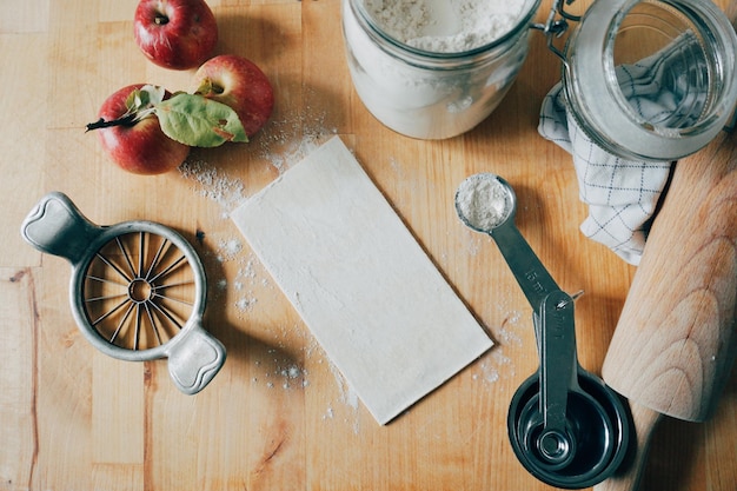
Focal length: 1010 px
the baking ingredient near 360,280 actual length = 0.21m
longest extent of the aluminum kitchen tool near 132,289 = 0.20m
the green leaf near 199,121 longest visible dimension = 0.07m
